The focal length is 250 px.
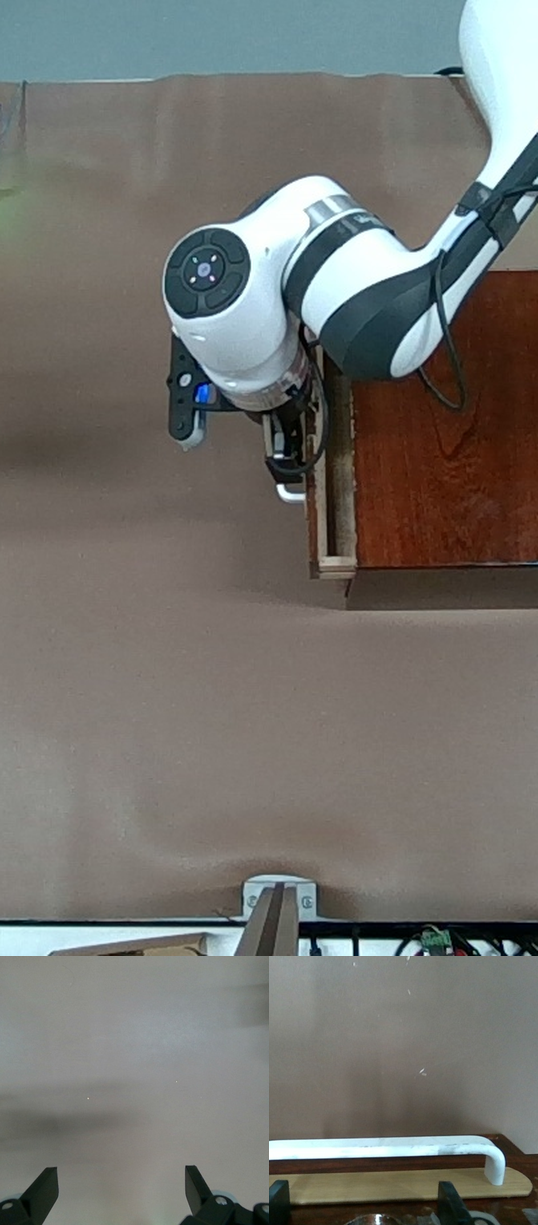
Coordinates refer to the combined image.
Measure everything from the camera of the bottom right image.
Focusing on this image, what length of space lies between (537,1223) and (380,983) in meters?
0.246

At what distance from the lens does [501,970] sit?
0.281 metres

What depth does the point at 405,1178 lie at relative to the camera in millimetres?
189

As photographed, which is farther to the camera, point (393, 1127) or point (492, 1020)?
point (393, 1127)

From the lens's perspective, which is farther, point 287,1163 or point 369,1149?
point 287,1163

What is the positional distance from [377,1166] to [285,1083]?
154 mm

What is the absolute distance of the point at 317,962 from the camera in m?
0.252

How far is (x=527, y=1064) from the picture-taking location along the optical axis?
0.319m

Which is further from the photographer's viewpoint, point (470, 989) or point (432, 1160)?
point (470, 989)

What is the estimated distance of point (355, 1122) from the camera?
1.021ft

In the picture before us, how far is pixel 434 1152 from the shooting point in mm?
172

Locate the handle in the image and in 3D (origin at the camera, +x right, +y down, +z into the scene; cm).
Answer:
(371,1148), at (-2.2, 3.8, 16.3)

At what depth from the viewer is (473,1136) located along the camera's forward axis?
0.191 metres

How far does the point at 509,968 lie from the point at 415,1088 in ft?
0.527

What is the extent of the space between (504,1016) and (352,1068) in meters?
0.181

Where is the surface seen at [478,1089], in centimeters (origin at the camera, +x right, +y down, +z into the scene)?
(9.1, -0.1, 32.0)

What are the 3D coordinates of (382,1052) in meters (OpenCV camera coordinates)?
(-0.024, -0.043, 0.289)

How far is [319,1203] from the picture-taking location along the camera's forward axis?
161 millimetres
